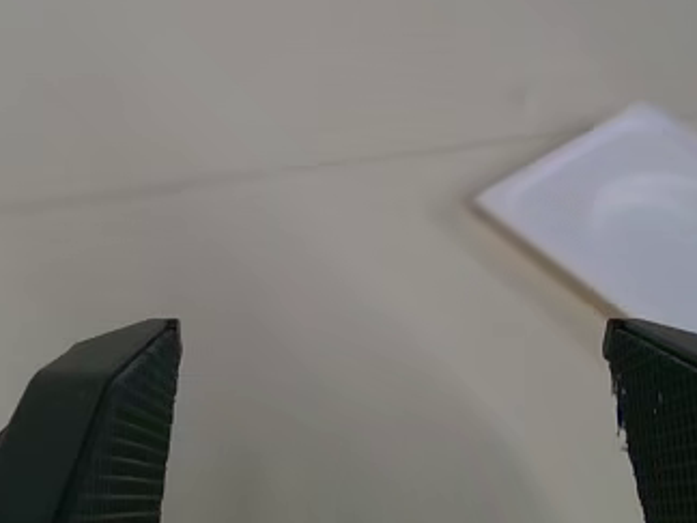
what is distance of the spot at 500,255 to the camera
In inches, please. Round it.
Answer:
Looks like 10 inches.
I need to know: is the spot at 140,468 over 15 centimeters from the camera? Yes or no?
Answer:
No
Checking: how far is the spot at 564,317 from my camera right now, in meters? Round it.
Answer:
Approximately 0.23 meters.
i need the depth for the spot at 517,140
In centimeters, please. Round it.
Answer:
28 centimeters from the camera.
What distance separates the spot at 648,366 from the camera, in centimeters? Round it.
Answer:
The spot at 648,366 sits about 9 centimeters away.
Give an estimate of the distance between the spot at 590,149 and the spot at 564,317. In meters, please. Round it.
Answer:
About 0.08 meters apart.
